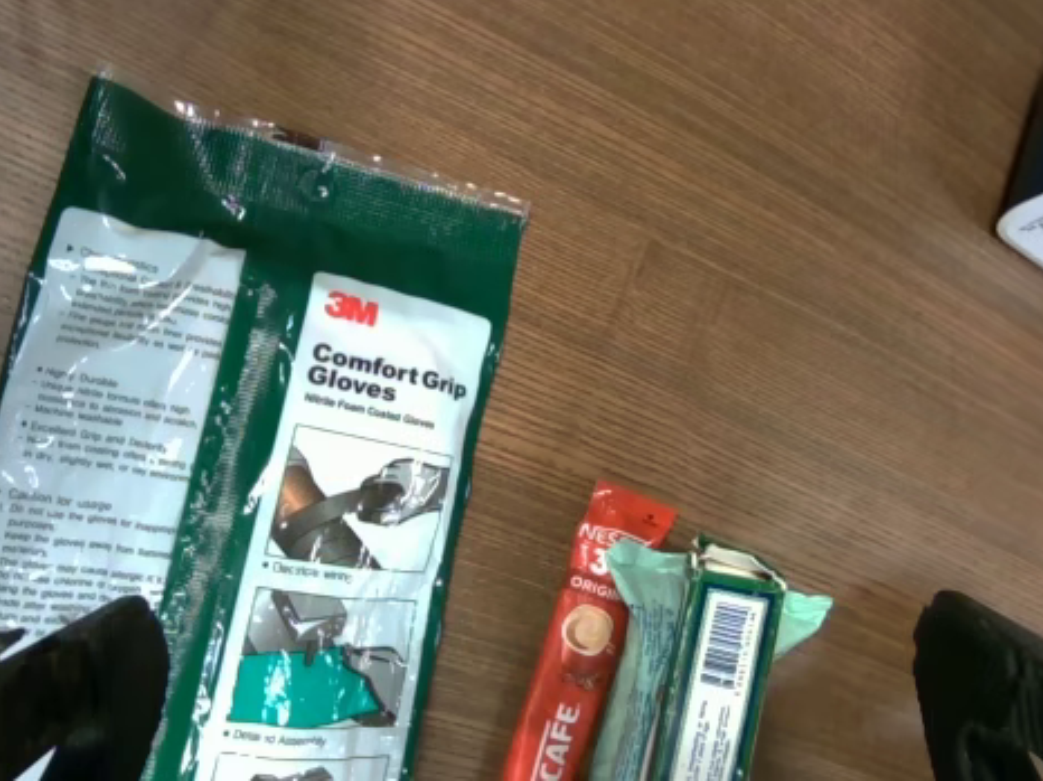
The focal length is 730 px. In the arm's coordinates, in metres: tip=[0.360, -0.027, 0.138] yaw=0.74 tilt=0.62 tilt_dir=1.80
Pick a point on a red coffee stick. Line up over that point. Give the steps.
Red coffee stick: at (625, 515)
Going straight down, the gripper lands at: (393, 520)
Offset right in the picture ~ 0.081 m
Offset up in the picture ~ -0.001 m
Picture right, in the arm's axes = (cos(yaw), sin(yaw)) = (cos(0.74), sin(0.74)) = (0.738, 0.674)
Picture up, in the arm's axes = (-sin(yaw), cos(yaw)) = (-0.674, 0.738)
Move = offset right * picture right + offset up * picture up = 0.081 * (0.738, 0.674) + (-0.001) * (-0.674, 0.738) = (0.060, 0.054) m
Goal = tip + move = (0.360, -0.027) + (0.060, 0.054) = (0.420, 0.027) m
Length of the move = sqrt(0.060**2 + 0.054**2) = 0.081 m
Lined up before moving (within 0.02 m)? 0.081 >= 0.02, so no
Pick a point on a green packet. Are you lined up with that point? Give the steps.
Green packet: at (258, 336)
Going straight down, the gripper lands at: (393, 520)
Offset right in the picture ~ -0.041 m
Offset up in the picture ~ 0.054 m
Picture right, in the arm's axes = (cos(yaw), sin(yaw)) = (cos(0.74), sin(0.74)) = (0.738, 0.674)
Picture up, in the arm's axes = (-sin(yaw), cos(yaw)) = (-0.674, 0.738)
Move = offset right * picture right + offset up * picture up = -0.041 * (0.738, 0.674) + 0.054 * (-0.674, 0.738) = (-0.067, 0.012) m
Goal = tip + move = (0.360, -0.027) + (-0.067, 0.012) = (0.293, -0.015) m
Length of the move = sqrt((-0.067)**2 + 0.012**2) = 0.068 m
Lined up (within 0.02 m)? 0.068 >= 0.02, so no
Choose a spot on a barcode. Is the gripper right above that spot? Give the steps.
Barcode: at (730, 614)
Going straight down, the gripper lands at: (393, 520)
Offset right in the picture ~ 0.085 m
Offset up in the picture ~ -0.022 m
Picture right, in the arm's axes = (cos(yaw), sin(yaw)) = (cos(0.74), sin(0.74)) = (0.738, 0.674)
Picture up, in the arm's axes = (-sin(yaw), cos(yaw)) = (-0.674, 0.738)
Move = offset right * picture right + offset up * picture up = 0.085 * (0.738, 0.674) + (-0.022) * (-0.674, 0.738) = (0.078, 0.041) m
Goal = tip + move = (0.360, -0.027) + (0.078, 0.041) = (0.438, 0.014) m
Length of the move = sqrt(0.078**2 + 0.041**2) = 0.088 m
Lined up (within 0.02 m)? 0.088 >= 0.02, so no
